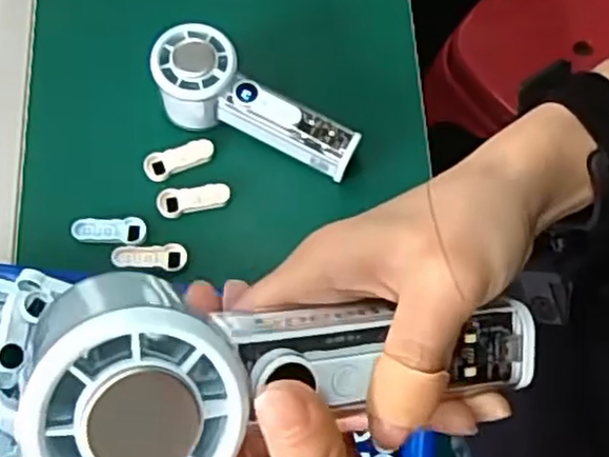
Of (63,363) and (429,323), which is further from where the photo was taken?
(429,323)

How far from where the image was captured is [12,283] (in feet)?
1.628

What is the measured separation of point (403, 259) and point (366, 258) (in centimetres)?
1.2

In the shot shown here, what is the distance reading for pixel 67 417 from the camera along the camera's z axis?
19.7 centimetres

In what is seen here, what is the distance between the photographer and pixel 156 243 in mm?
536

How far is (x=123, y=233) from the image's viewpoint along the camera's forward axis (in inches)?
21.19

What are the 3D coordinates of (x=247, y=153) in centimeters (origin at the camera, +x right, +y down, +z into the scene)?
(-4.1, -5.5, 56.0)

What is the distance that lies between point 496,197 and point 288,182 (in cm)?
32.2

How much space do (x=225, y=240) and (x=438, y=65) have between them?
1.866 feet

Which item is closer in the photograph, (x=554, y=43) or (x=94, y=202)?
(x=94, y=202)

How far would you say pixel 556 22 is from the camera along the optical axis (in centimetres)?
97.2

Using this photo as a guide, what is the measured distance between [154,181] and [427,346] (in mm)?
376

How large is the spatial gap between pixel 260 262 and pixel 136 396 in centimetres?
33.5

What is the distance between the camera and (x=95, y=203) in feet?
1.806

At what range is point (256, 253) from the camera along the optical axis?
53.8 cm

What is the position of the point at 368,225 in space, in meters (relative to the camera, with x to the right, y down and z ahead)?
(0.020, -0.001, 0.245)

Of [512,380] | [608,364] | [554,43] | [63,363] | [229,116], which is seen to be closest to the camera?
[63,363]

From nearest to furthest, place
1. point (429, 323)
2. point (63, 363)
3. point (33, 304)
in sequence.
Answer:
point (63, 363), point (429, 323), point (33, 304)

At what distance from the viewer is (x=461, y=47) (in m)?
0.962

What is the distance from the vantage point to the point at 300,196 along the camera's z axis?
55.0 cm

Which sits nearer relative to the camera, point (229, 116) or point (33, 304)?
point (33, 304)

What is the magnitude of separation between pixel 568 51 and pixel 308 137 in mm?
572

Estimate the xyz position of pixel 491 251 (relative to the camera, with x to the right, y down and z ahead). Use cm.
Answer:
(5.6, 0.7, 22.9)
